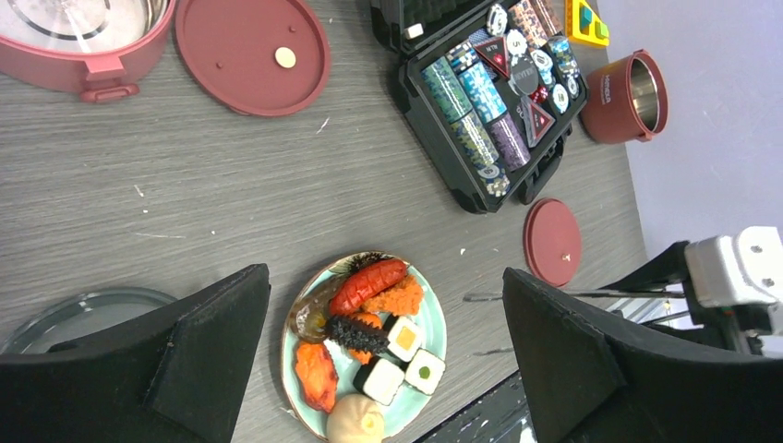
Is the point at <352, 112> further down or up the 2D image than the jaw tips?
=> up
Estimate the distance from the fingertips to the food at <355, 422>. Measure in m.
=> 0.280 meters
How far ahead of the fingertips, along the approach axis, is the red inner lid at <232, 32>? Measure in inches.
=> 11.9 inches
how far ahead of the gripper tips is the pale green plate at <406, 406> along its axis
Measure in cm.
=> 4.5 centimeters
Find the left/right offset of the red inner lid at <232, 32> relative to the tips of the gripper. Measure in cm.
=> left: 15.0 centimeters
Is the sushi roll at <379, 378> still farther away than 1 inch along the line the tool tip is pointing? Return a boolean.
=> true
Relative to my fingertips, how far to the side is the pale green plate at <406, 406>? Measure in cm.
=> right: 2.0 centimeters
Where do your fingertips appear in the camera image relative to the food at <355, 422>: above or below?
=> above
